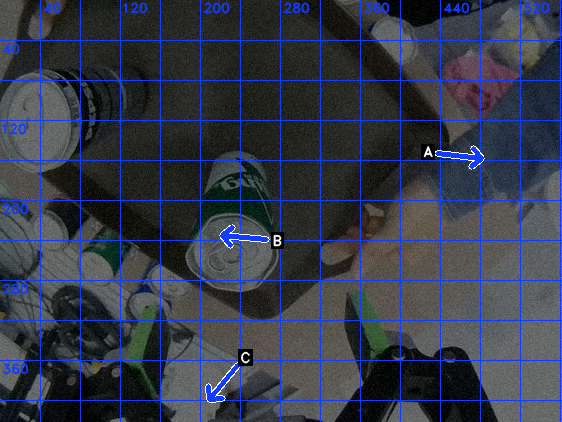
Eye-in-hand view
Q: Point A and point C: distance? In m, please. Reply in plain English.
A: From point A to point C it is 0.786 metres.
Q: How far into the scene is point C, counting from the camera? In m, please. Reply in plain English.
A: The depth of point C is 0.710 metres.
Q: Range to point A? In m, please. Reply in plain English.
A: The distance from the camera to point A is 0.234 metres.
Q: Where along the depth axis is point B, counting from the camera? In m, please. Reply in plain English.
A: The range from the camera to point B is 0.178 metres.
